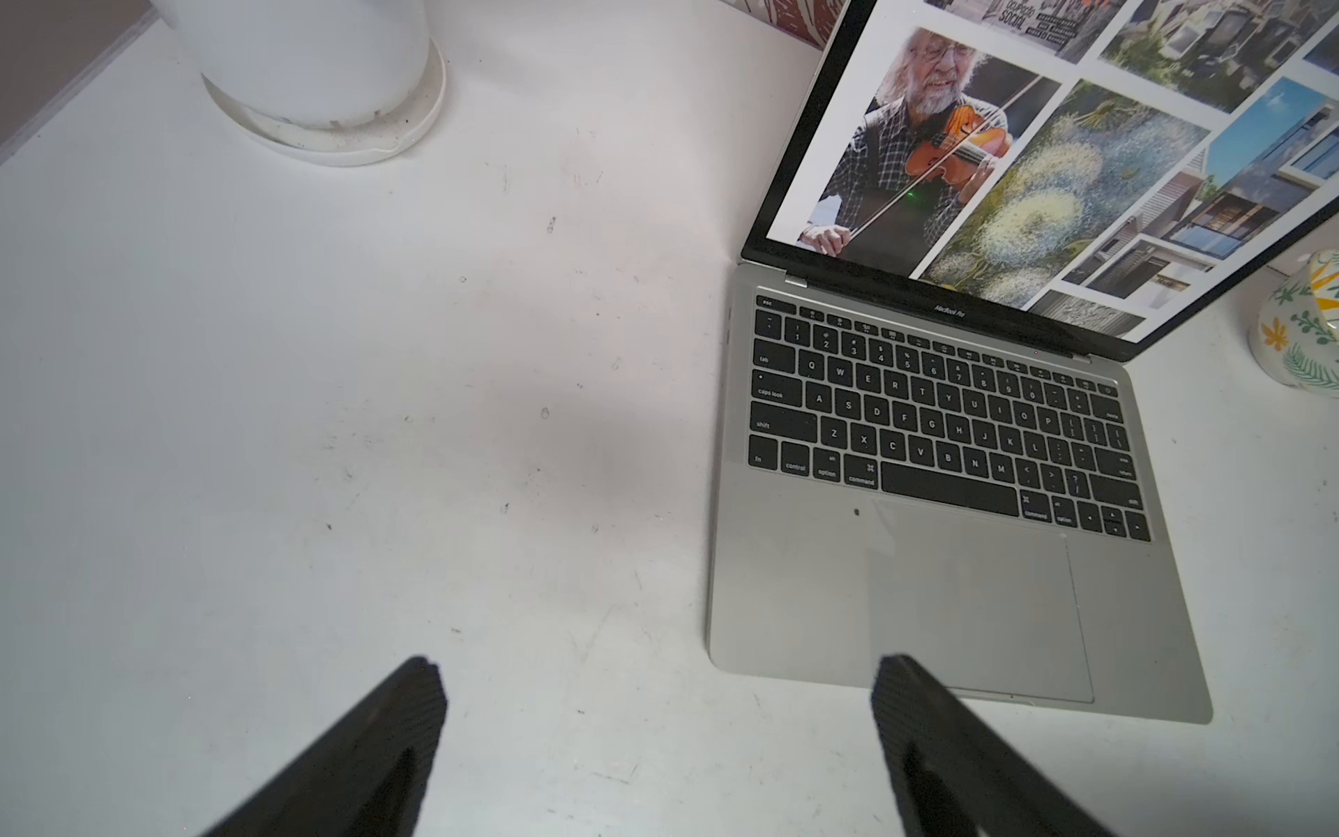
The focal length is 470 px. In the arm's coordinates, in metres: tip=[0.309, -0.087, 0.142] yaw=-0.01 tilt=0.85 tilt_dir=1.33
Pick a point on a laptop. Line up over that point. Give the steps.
Laptop: pixel (1043, 169)
Going straight down, the gripper lands at: (589, 629)
Offset right in the image ≈ 0.213 m
Offset up in the image ≈ 0.207 m
Image right, in the arm's axes = (cos(yaw), sin(yaw)) = (cos(-0.01), sin(-0.01)) = (1.000, -0.010)
Image up, in the arm's axes = (-sin(yaw), cos(yaw)) = (0.010, 1.000)
Move = offset right × image right + offset up × image up = 0.213 × (1.000, -0.010) + 0.207 × (0.010, 1.000) = (0.215, 0.205) m
New position = tip + move = (0.309, -0.087) + (0.215, 0.205) = (0.524, 0.118) m
Distance to move = √(0.215² + 0.205²) = 0.297 m
Lined up before the move (within 0.02 m)? 0.297 ≥ 0.02, so no
